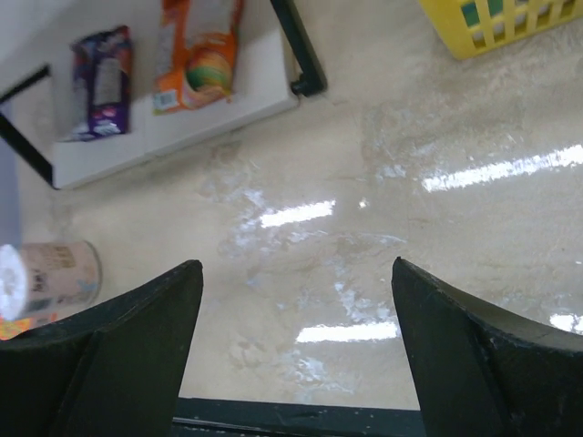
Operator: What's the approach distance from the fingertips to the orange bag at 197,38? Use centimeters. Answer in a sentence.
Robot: The axial distance from the jaws to the orange bag at 197,38 is 32.0 centimeters.
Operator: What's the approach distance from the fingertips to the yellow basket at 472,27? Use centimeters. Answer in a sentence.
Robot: The axial distance from the jaws to the yellow basket at 472,27 is 18.5 centimeters.
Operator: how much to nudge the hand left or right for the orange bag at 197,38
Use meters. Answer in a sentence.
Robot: Lining my fingers up with the orange bag at 197,38 takes a sideways move of 0.110 meters to the left.
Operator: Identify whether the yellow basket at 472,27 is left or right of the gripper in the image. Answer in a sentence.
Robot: With respect to the fingers, the yellow basket at 472,27 is located on the right.
